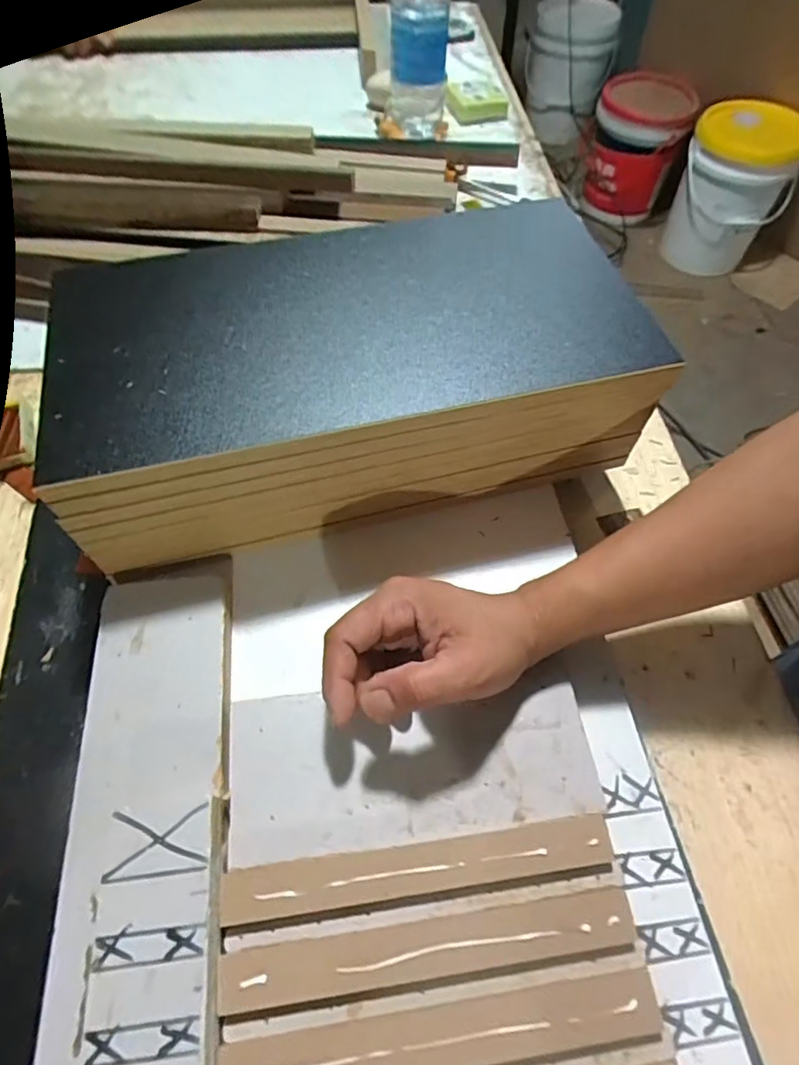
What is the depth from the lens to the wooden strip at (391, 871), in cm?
26.7
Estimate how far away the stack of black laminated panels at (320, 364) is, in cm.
38.2
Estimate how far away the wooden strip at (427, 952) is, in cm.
24.9
